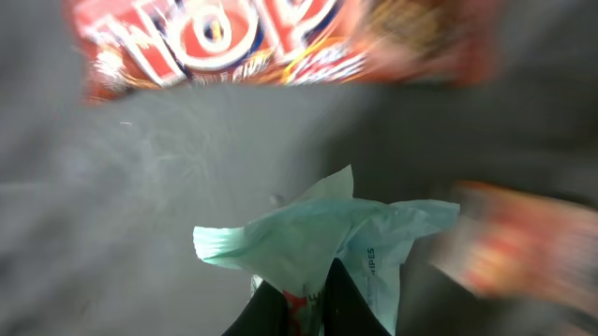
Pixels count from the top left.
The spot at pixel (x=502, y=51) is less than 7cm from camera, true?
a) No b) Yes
a
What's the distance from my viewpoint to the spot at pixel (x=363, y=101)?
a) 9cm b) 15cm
b
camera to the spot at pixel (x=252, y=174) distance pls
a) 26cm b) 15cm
b
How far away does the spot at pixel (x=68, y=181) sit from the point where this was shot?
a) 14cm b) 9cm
a
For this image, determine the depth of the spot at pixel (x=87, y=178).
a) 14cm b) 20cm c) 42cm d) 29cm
a
